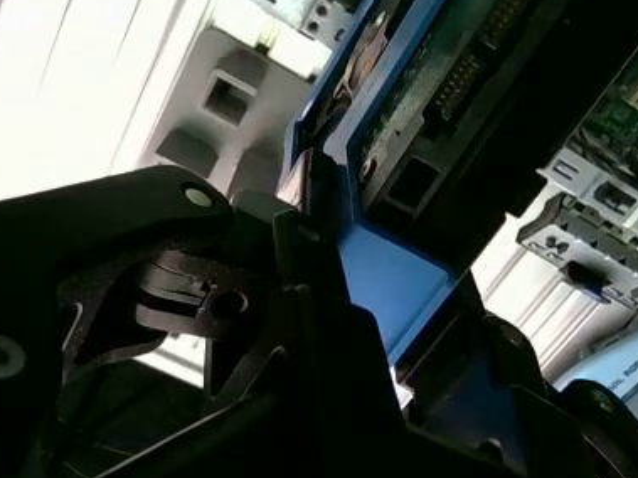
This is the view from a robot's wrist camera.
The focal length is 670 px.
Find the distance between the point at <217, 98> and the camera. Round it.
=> 42 cm
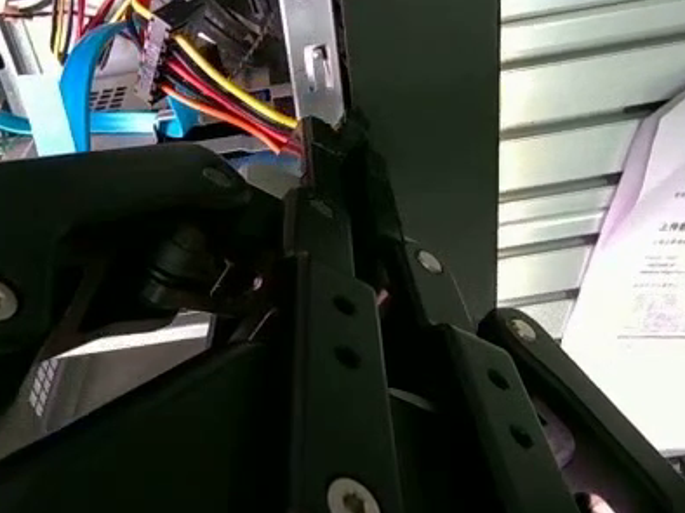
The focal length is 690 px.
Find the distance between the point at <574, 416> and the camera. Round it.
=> 11 cm
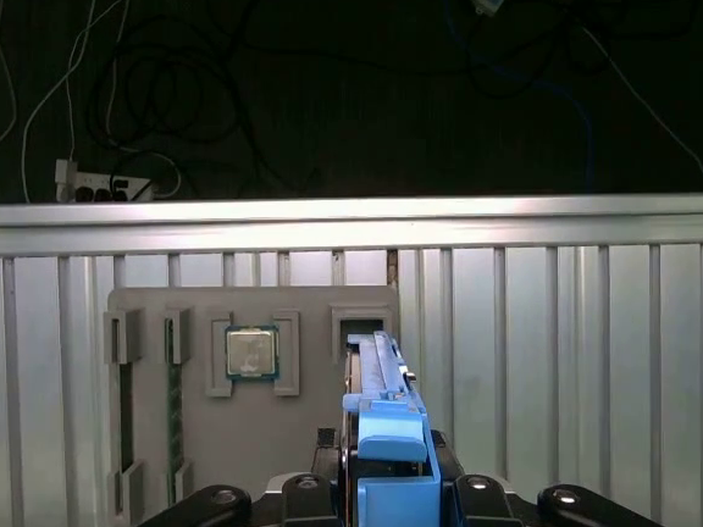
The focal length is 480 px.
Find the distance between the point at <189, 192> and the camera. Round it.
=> 118 cm
